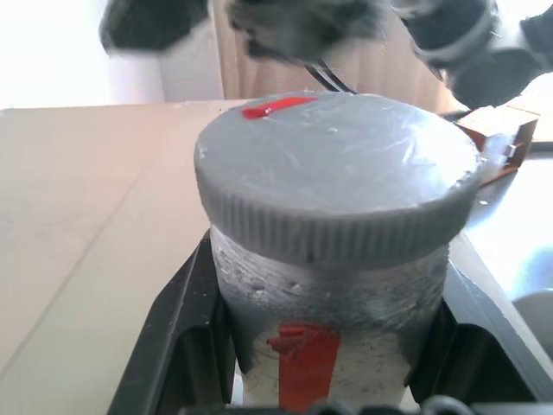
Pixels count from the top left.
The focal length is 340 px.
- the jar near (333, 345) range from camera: 6.0 cm
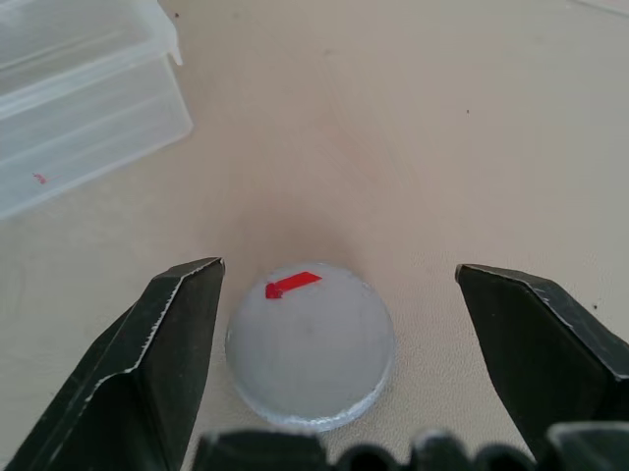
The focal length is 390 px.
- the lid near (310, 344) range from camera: 10.1 cm
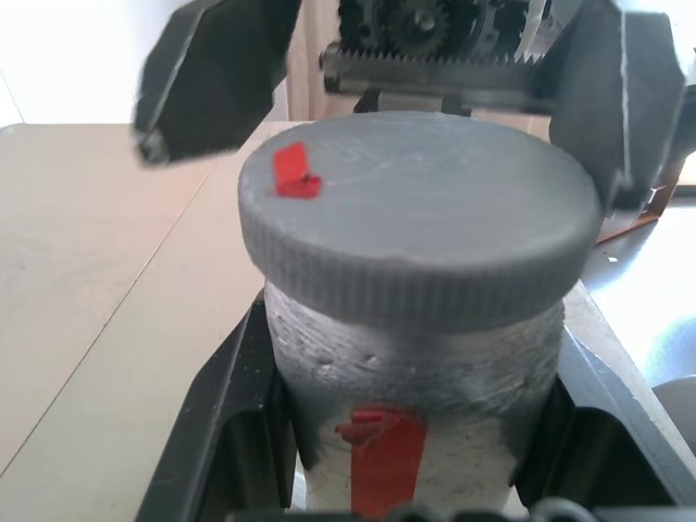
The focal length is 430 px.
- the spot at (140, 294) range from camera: 34.9 cm
